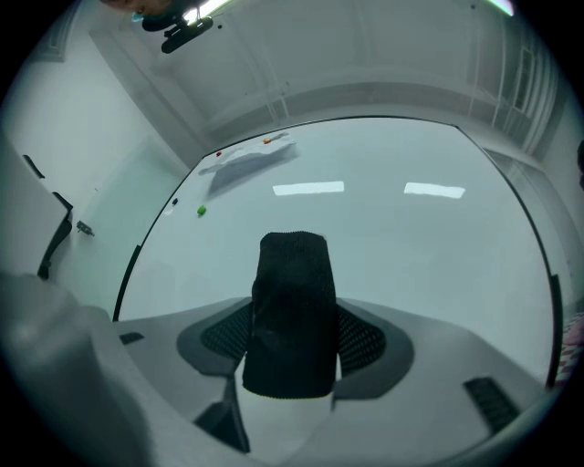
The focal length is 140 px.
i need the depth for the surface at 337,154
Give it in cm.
24.4
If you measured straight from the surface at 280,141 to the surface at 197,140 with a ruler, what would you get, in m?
2.527
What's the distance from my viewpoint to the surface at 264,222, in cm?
20.3
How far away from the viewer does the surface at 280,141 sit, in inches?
12.5
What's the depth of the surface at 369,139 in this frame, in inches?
9.8
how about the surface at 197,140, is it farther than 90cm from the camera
Yes
